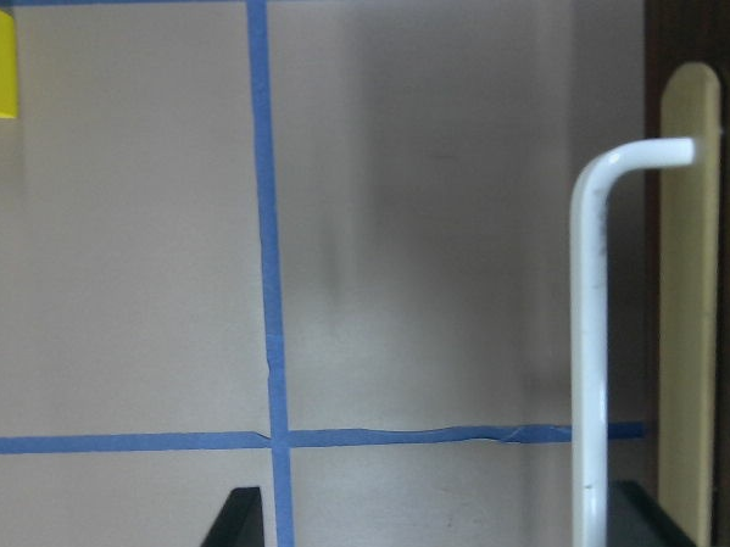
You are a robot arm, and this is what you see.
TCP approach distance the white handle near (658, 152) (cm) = 1.2
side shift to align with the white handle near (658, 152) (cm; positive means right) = 6.5
